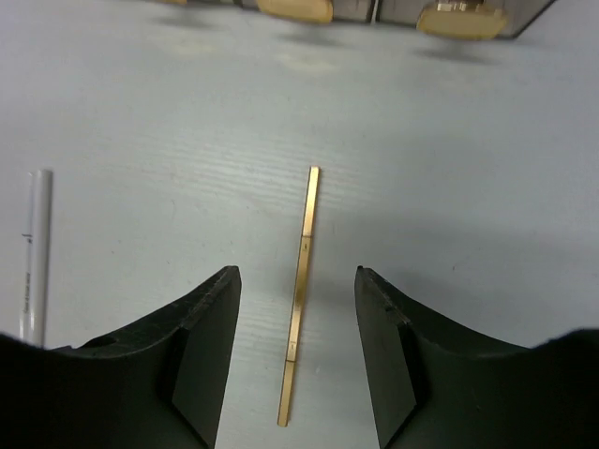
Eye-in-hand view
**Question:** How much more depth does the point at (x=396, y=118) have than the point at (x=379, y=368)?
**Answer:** approximately 10.6 cm

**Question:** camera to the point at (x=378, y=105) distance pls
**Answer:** approximately 20.9 cm

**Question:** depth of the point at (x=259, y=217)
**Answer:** approximately 21.7 cm

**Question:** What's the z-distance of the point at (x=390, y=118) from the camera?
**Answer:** approximately 20.9 cm

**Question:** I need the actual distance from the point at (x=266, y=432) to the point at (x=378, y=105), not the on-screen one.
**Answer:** approximately 20.3 cm

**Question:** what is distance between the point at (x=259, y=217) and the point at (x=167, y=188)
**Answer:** approximately 5.9 cm

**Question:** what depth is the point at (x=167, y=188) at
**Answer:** approximately 22.2 cm

